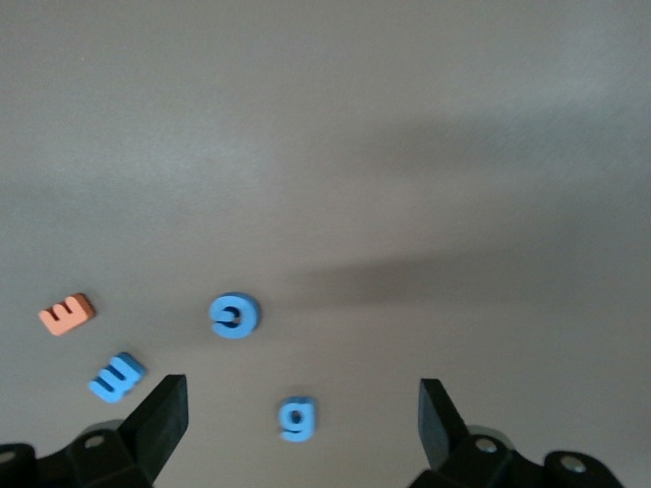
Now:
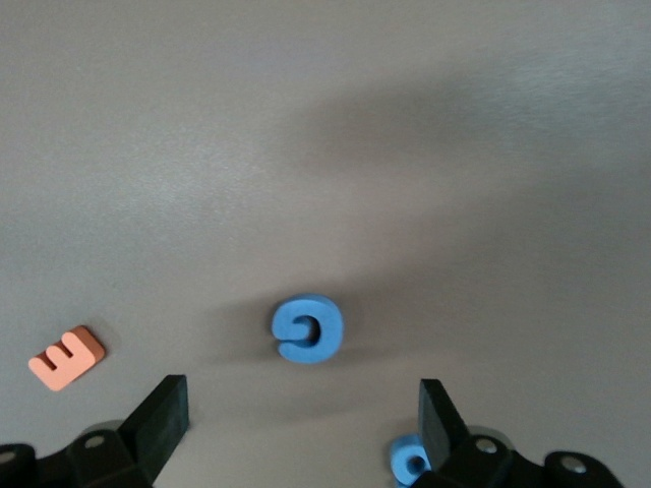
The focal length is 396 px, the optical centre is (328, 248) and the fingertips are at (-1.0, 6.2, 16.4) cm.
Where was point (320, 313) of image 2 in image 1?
[243, 306]
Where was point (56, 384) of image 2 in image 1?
[57, 331]
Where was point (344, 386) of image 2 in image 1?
[254, 357]
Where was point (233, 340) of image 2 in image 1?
[183, 315]
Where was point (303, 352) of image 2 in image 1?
[228, 330]
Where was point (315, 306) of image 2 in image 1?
[240, 301]
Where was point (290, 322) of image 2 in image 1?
[222, 310]
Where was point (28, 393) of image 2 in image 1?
[36, 334]
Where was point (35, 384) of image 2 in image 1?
[41, 328]
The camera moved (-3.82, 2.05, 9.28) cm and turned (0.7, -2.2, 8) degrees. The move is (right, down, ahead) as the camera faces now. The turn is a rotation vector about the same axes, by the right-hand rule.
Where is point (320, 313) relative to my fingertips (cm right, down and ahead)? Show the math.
Same point in image 1: (243, 306)
Lens distortion: small
With the camera's turn undone = (243, 306) rotated by (-0.7, 2.2, -8) degrees = (268, 321)
Disparity in x = 268 - 320 = -52 px
Pixels from centre = 268 - 328 = -60 px
Depth = (focal length * move right - pixels from centre * move ahead) / disparity = (396 * (-3.82) - (-60) * 9.28) / (-52) = (-1512.72 - (-556.8)) / (-52) = -955.92 / (-52) = 18.4 cm
Right of the camera = (x - centre x) * depth / focal length = (320 - 328) * 18.4 / 396 = -0.4 cm
Down from the camera = (y - centre y) * depth / focal length = (313 - 248) * 18.4 / 396 = 3.0 cm
Offset = (right, down, depth) - fingertips = (-0.4, 3.0, 18.4) - (-1.0, 6.2, 16.4) = (0.6, -3.2, 2.0) cm
Between the fingers? no
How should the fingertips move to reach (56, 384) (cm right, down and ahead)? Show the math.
Same point in image 1: (57, 331)
Lens distortion: small
With the camera's turn undone = (57, 331) rotated by (-0.7, 2.2, -8) degrees = (92, 369)
Disparity in x = 92 - 56 = 36 px
Pixels from centre = 92 - 328 = -236 px
Depth = (focal length * move right - pixels from centre * move ahead) / disparity = (396 * (-3.82) - (-236) * 9.28) / 36 = (-1512.72 - (-2190.08)) / 36 = 677.36 / 36 = 18.8 cm
Right of the camera: about -13.1 cm
Down from the camera: about 6.6 cm
Offset = (right, down, depth) - fingertips = (-13.1, 6.6, 18.8) - (-1.0, 6.2, 16.4) = (-12.1, 0.4, 2.4) cm
Between the fingers? no
